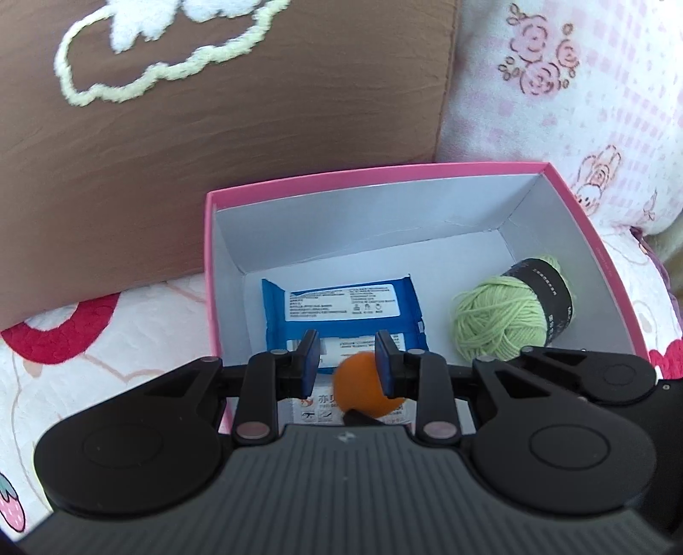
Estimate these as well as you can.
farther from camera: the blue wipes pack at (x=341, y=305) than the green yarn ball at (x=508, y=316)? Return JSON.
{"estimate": true}
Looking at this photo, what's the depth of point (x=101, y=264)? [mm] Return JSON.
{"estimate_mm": 201}
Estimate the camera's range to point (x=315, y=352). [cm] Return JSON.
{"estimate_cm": 12.4}
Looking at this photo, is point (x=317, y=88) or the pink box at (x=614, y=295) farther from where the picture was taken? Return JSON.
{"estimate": "pink box at (x=614, y=295)"}
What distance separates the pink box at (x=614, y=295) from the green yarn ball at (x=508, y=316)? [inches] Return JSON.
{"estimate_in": 4.2}
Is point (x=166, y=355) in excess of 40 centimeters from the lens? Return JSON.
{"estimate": false}
